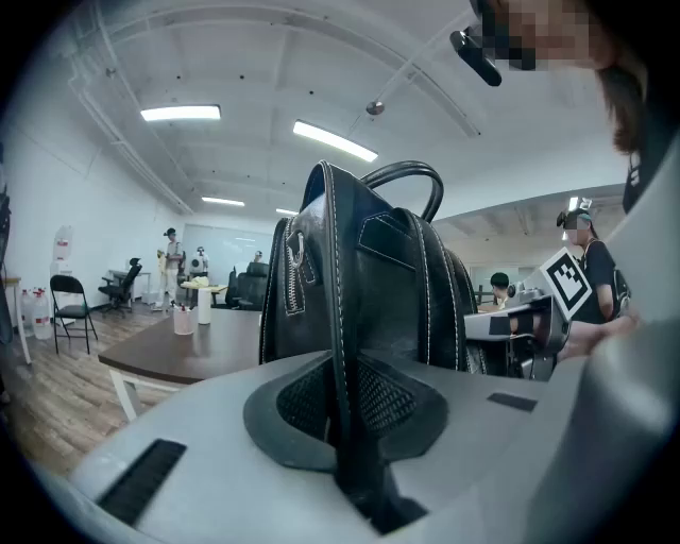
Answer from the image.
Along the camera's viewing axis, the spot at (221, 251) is 15.7 feet out.
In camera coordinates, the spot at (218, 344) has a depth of 1.7 feet.
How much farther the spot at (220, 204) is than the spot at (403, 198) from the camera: 3.0 feet.
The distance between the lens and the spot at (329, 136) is 5.8 feet.
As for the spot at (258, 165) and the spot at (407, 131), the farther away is the spot at (258, 165).
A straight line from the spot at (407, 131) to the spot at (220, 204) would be 20.1 feet long.
